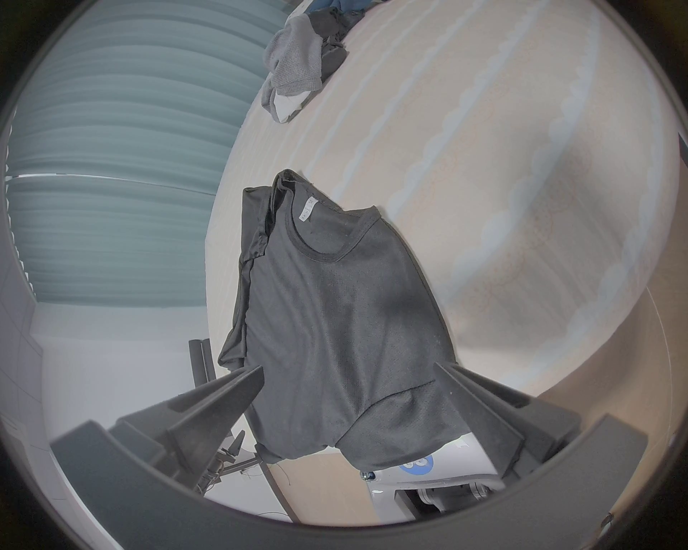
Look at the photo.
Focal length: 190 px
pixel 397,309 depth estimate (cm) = 14
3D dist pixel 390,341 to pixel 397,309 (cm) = 3
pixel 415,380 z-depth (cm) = 12
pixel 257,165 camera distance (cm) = 41
